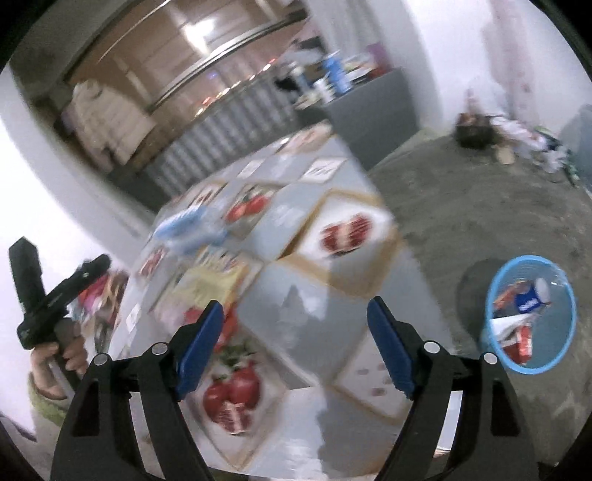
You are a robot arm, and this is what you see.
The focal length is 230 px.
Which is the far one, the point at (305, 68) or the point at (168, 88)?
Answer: the point at (168, 88)
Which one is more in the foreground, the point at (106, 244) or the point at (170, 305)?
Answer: the point at (170, 305)
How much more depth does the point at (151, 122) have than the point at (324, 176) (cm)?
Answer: ~121 centimetres
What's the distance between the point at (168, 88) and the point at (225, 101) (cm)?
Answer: ~64 centimetres
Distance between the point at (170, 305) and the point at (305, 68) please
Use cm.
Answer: ~156 centimetres
